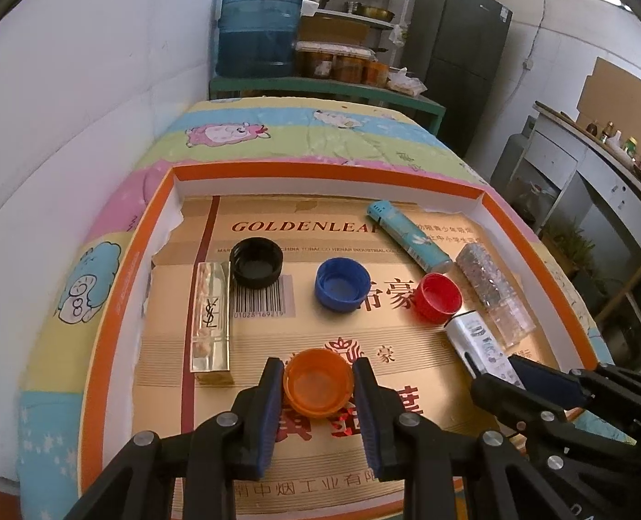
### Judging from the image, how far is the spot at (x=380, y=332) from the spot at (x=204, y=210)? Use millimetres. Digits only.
158

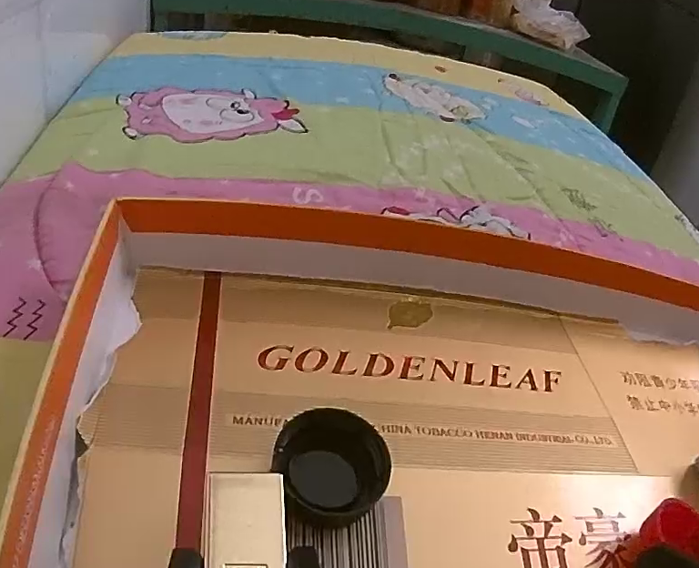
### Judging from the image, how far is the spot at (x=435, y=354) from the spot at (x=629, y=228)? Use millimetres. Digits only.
234

